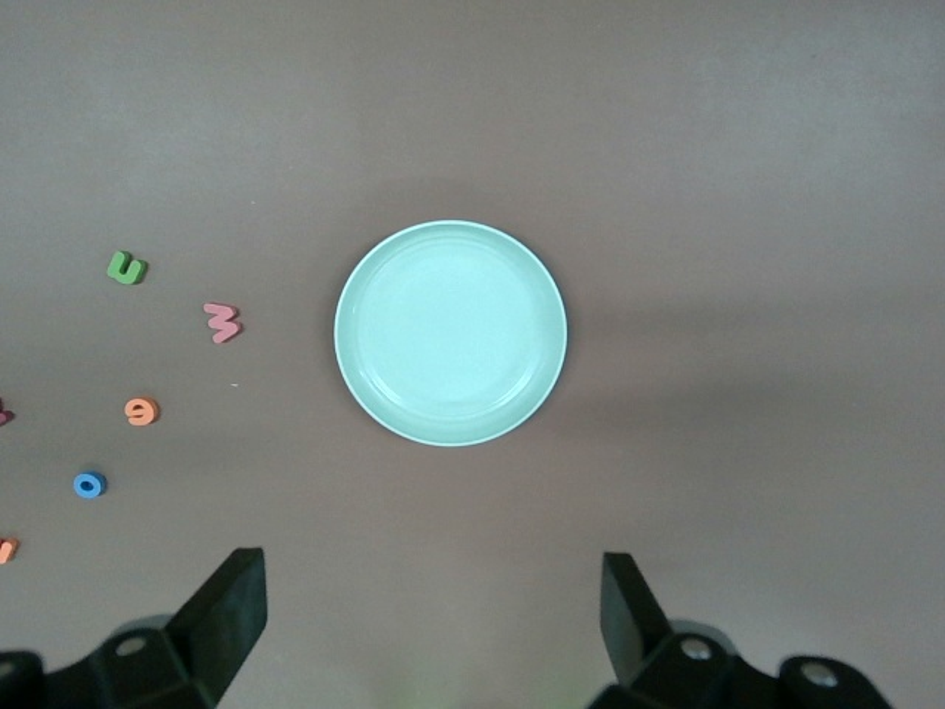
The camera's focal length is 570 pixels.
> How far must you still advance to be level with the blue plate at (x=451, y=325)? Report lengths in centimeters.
35 centimeters
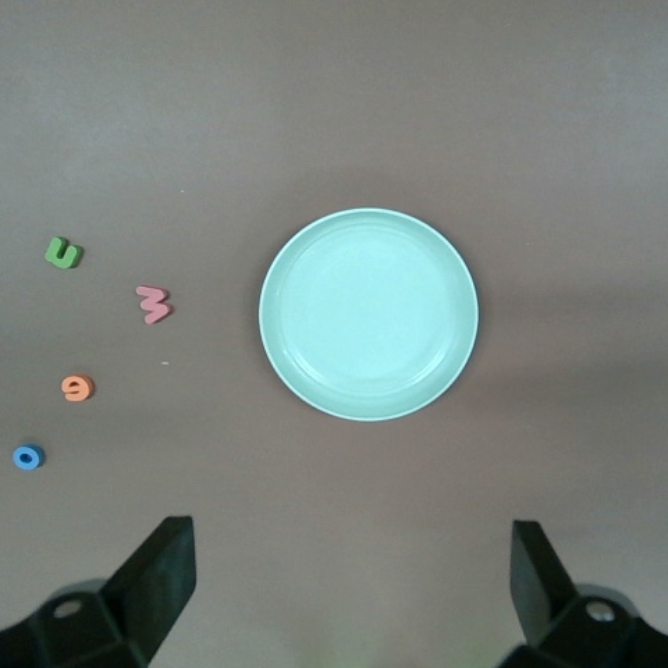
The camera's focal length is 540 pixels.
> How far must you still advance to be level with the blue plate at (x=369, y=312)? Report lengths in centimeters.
35 centimeters
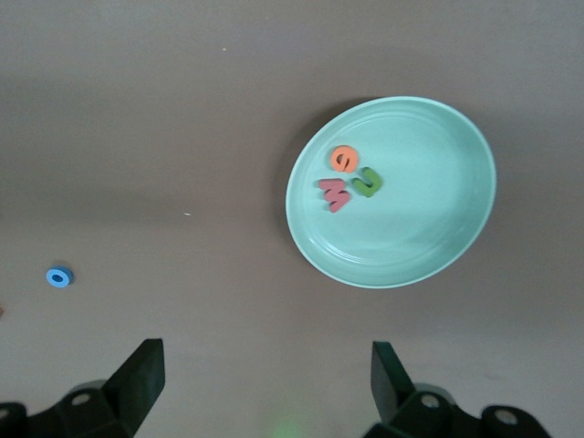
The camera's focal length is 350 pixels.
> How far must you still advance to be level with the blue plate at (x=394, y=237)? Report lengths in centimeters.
22 centimeters
